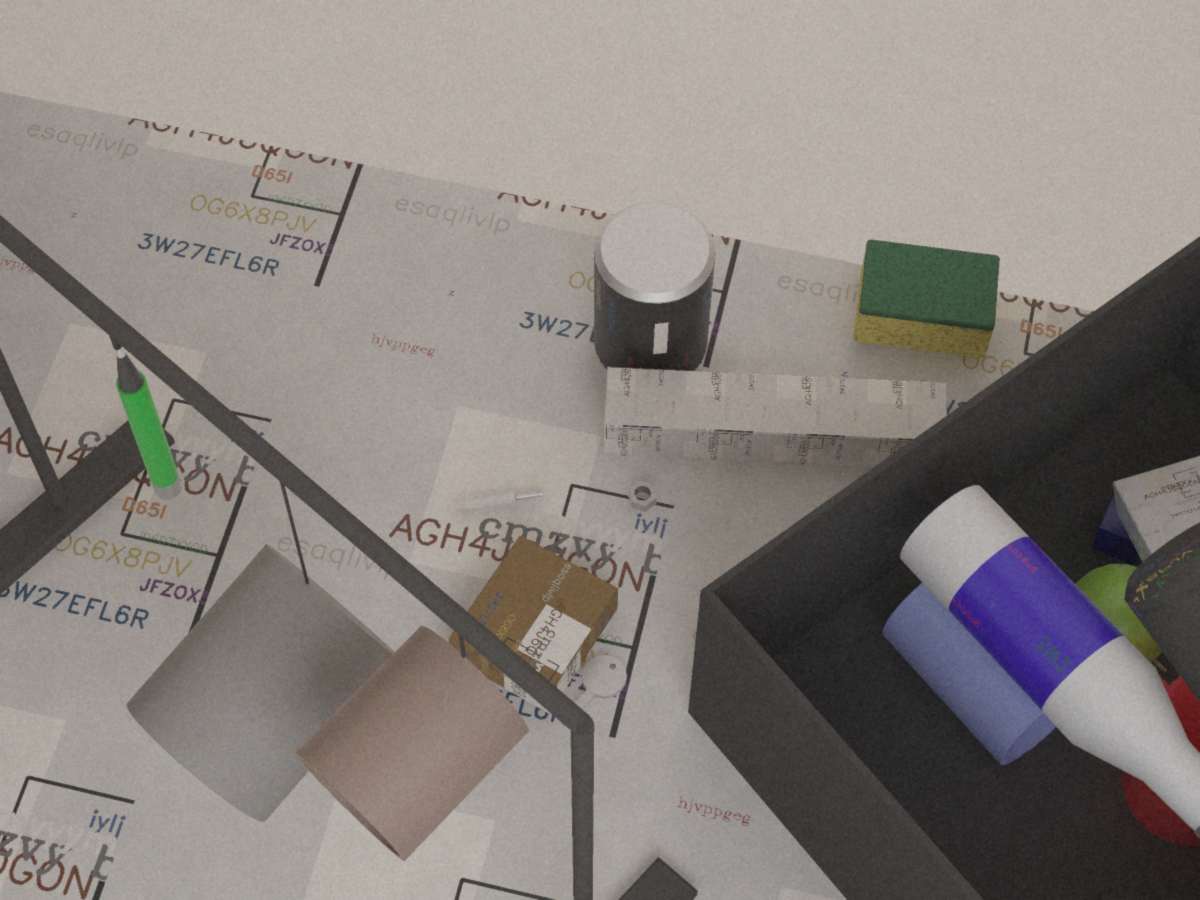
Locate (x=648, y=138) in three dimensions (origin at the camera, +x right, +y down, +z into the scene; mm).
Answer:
(52, -337, 2400)

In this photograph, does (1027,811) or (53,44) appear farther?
(53,44)

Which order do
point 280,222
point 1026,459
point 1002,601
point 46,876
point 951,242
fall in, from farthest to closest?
point 951,242 → point 280,222 → point 1026,459 → point 46,876 → point 1002,601

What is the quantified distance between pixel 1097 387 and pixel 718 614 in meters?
0.333

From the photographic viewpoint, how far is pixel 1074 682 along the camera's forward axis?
3.828ft

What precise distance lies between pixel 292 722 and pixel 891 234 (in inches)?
55.01

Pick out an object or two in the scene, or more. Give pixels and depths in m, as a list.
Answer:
- mug (413, 741): 0.952 m
- box (765, 416): 1.376 m

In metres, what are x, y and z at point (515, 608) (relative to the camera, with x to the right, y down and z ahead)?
(-0.050, 0.094, 1.321)

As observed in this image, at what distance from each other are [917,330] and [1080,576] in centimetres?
18.9

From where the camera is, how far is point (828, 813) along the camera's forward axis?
1.206 meters

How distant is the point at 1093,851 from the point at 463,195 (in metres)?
0.597

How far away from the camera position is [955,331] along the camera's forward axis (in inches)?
55.82

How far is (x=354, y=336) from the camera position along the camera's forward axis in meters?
1.448

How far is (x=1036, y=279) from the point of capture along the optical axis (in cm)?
231.4

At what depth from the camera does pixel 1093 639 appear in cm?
117.2

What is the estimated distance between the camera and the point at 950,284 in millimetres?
1423

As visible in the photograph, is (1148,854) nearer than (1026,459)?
Yes

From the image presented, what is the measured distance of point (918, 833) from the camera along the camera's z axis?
1109 mm
